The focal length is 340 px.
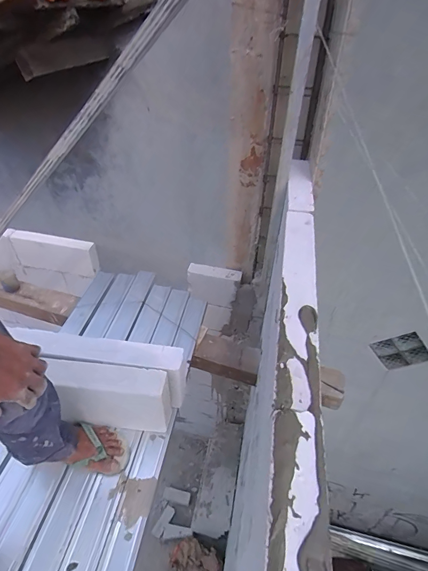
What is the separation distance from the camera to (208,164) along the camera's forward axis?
1641 millimetres

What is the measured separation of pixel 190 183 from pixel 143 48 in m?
0.984

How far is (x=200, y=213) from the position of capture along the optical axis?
1.874m

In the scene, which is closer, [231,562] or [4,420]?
[4,420]

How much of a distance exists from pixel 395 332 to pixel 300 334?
2022 mm

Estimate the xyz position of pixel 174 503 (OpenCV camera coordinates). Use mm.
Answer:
(-271, 1485, 2327)

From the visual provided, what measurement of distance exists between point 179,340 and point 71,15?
140.0 centimetres

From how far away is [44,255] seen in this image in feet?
5.976

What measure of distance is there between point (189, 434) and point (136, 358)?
1.969m

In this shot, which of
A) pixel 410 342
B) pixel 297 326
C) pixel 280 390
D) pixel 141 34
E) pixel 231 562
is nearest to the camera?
pixel 280 390

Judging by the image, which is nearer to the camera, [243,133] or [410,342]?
[243,133]

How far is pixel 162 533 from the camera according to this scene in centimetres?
221.4

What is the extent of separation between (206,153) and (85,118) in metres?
0.731

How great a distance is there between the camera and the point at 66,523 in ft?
2.576

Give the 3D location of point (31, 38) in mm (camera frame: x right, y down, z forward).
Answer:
(-736, -996, 1375)

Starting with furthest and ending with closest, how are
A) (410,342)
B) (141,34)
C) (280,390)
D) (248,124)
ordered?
(410,342) → (248,124) → (141,34) → (280,390)

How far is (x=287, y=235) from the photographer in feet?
2.815

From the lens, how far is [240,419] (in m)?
2.245

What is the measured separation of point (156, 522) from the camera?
226.4cm

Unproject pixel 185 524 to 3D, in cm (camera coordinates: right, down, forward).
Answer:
(-18.5, 154.5, 221.0)

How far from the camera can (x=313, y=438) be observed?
1.551ft

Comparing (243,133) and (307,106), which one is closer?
(307,106)

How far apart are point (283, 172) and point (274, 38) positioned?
0.357 m
